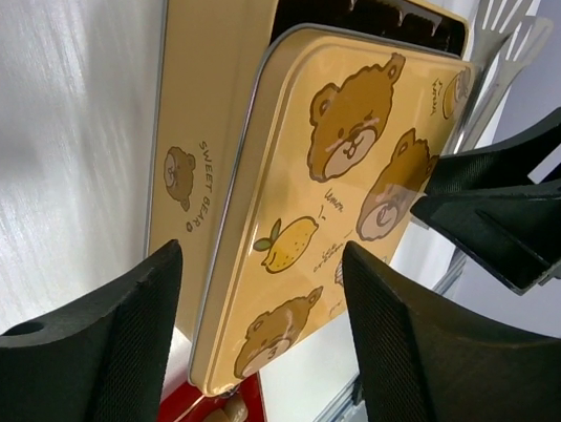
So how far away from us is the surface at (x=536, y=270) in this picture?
Maybe 24.2 cm.
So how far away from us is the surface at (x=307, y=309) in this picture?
Maybe 23.7 cm.
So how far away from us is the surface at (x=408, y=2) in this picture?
Maybe 18.7 cm.
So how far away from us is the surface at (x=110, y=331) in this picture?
Maybe 7.8 cm.
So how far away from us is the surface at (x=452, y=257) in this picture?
Maybe 78.1 cm.
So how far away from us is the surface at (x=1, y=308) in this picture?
Maybe 16.1 cm.
